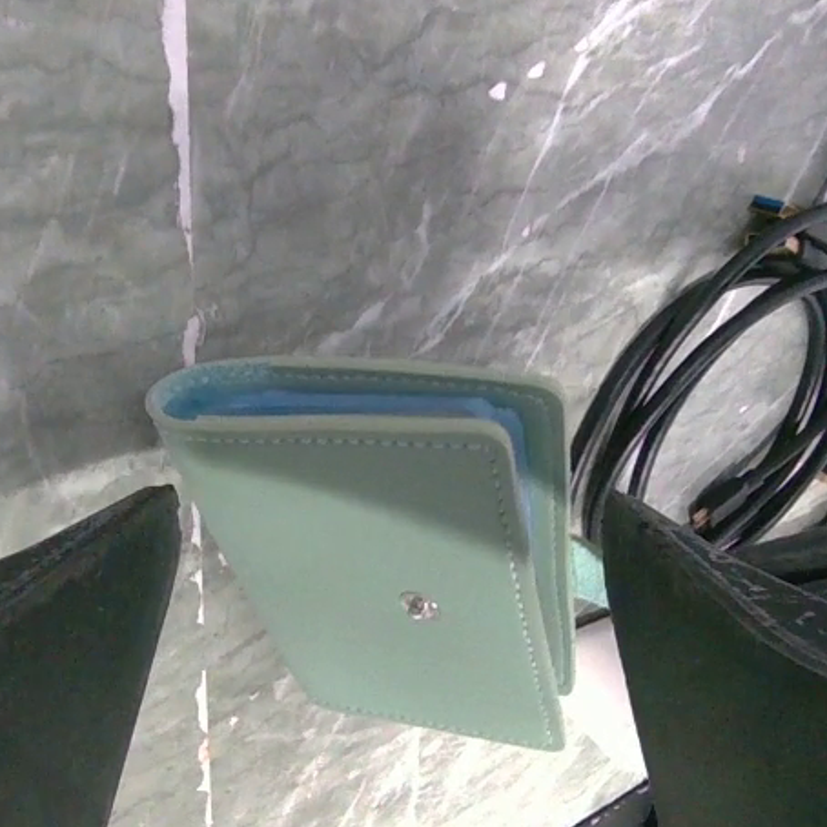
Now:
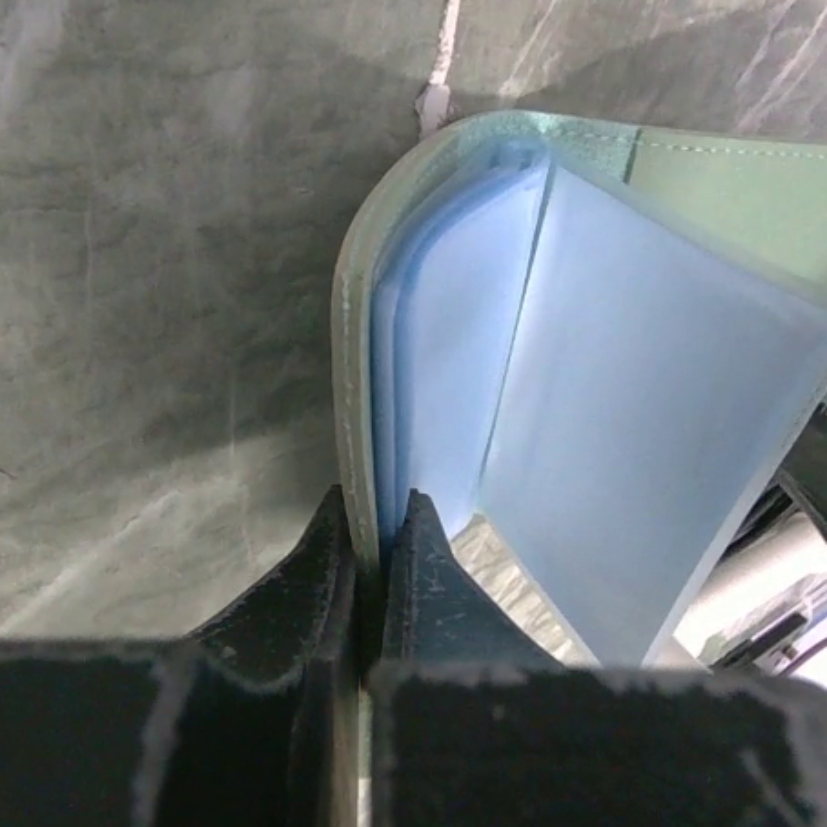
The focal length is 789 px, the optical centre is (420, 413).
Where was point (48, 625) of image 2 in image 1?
out of view
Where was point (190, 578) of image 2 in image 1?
out of view
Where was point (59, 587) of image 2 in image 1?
out of view
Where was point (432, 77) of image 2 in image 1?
out of view
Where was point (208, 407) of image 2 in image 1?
out of view
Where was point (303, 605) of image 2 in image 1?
on the gripper
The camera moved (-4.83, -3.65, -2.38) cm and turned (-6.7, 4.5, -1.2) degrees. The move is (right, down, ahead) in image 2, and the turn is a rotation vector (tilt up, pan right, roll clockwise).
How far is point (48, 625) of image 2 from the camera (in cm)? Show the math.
Same point in image 1: out of view, so can't triangulate
Depth by eye ≈ 14.8 cm
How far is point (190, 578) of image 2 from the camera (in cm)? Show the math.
Same point in image 1: out of view, so can't triangulate
Depth by eye ≈ 16.5 cm
